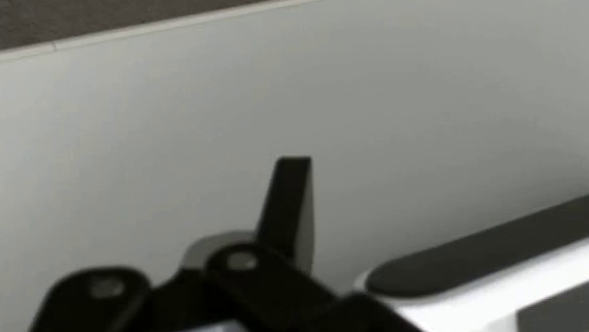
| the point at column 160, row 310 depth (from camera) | 5in |
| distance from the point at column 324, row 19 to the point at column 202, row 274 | 8in |
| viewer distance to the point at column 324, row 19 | 12in |
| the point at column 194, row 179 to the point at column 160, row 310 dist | 8in |
